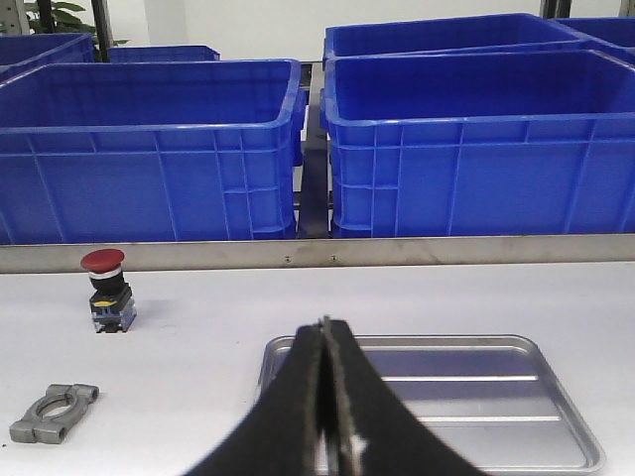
Operator: What side-to-side motion aligns the claw with the silver tray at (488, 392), in meters?
Robot: Right 0.131 metres.
Operator: I'd like the distance from the camera to the silver tray. I need it in meters.
Robot: 0.382 metres.
